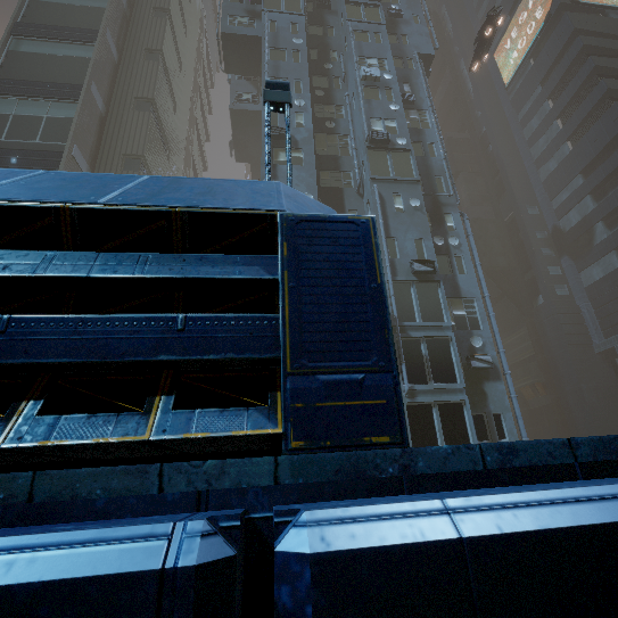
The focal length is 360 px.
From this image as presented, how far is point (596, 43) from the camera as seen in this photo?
31278mm

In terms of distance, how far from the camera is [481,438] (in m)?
16.6

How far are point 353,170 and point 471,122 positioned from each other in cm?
2951

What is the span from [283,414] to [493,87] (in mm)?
53700

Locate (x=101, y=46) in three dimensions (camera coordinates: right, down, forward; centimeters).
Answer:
(-1480, -1887, 2754)

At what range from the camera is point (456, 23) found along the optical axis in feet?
156

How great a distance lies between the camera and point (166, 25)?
33.5m

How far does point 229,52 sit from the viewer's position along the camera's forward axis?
1129 inches

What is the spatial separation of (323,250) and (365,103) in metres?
25.3

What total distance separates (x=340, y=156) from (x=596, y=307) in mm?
24805

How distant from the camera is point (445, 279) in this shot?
20.1 m

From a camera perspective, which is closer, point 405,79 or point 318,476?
point 318,476

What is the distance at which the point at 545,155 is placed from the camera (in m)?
35.4

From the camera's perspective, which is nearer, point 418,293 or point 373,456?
point 373,456

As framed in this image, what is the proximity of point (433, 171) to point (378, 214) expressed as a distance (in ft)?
22.9

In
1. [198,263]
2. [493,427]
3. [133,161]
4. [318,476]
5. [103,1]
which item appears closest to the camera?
[318,476]

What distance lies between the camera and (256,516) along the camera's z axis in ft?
4.25

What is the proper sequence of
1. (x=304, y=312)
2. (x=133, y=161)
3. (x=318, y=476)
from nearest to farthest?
(x=318, y=476) < (x=304, y=312) < (x=133, y=161)

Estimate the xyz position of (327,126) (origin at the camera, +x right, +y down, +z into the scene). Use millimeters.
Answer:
(1275, -11959, 24312)

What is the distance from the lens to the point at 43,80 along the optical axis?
83.7ft

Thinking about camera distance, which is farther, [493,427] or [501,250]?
[501,250]

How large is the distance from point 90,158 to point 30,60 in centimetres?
801

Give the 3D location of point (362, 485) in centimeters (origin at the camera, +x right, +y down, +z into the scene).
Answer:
(21, 68, 137)
